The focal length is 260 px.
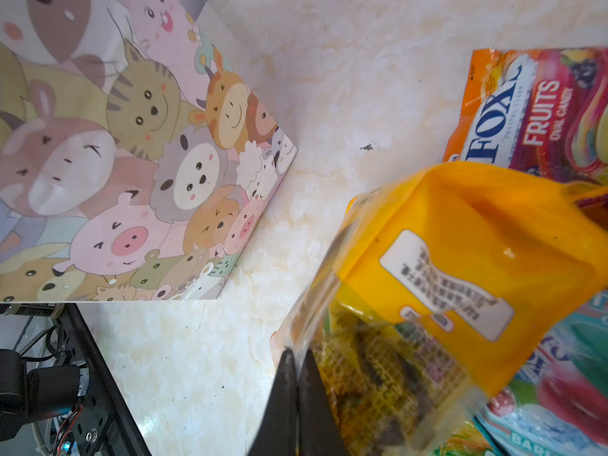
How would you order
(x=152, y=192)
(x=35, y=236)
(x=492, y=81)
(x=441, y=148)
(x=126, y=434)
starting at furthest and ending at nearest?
(x=126, y=434)
(x=441, y=148)
(x=492, y=81)
(x=152, y=192)
(x=35, y=236)

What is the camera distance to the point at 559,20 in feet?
0.730

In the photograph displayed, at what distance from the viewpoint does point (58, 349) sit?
1.473 ft

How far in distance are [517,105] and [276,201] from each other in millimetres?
237

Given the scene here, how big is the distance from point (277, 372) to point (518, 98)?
0.237 m

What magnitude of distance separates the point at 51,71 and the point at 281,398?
156mm

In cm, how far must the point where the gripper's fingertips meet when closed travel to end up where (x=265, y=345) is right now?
19.5

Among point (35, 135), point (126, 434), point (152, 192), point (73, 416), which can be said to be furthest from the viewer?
point (73, 416)

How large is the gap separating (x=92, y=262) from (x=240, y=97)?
15.7cm

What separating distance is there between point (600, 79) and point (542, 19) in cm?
10.3

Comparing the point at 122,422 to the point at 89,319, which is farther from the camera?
the point at 89,319

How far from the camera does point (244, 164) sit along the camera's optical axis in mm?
241

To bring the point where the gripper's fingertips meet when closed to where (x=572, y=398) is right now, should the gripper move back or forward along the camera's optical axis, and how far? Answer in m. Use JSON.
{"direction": "forward", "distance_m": 0.031}

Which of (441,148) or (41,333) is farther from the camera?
(41,333)

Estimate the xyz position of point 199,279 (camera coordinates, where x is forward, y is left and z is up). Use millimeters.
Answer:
(270, 111, -50)

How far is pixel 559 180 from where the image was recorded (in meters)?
0.175

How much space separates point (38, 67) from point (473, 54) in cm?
29.1

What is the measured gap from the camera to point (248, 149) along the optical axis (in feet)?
0.775

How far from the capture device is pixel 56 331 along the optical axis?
477 mm

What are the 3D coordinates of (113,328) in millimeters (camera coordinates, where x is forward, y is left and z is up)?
(413, 312, -152)

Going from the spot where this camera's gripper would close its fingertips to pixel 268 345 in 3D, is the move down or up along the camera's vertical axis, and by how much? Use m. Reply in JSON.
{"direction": "down", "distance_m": 0.068}

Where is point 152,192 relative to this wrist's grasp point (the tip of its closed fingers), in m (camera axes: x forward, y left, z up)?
(0.078, 0.104, 0.071)

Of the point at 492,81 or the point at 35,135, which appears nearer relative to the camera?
the point at 35,135

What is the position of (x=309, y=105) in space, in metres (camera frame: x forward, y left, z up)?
(0.335, -0.007, 0.152)

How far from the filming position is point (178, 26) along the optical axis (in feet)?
0.482

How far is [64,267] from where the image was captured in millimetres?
157

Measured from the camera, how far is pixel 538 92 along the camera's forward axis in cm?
18.3
